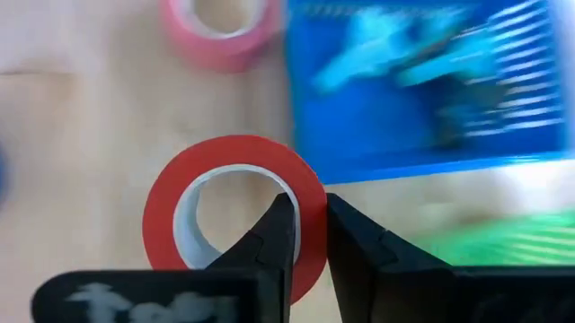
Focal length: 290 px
From where the picture was taken, the spot at column 382, row 80 is about 19 cm away.
Looking through the camera, the spot at column 323, row 82 is about 17 cm away.
The image puts the spot at column 230, row 118 at a depth of 18 cm.
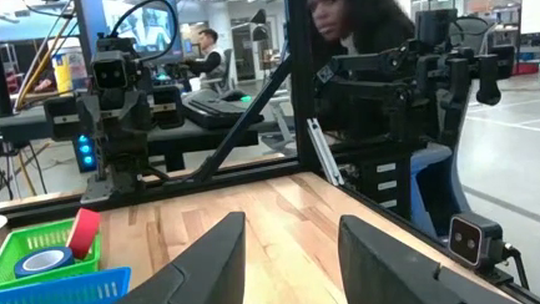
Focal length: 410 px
From where the picture was taken, the spot at column 374, row 264 is about 8 cm away.
Looking through the camera, the spot at column 520, row 162 is about 285 cm away.
The image puts the spot at column 304, row 55 at a depth of 72 cm.
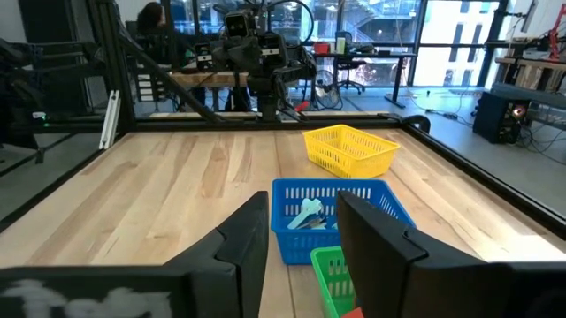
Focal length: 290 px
From where the picture was taken, the spot at column 179, row 162 is about 58 cm away.
Looking through the camera, the spot at column 287, row 209 is about 40 cm away.
The image puts the spot at column 386, row 152 at a depth of 50 cm.
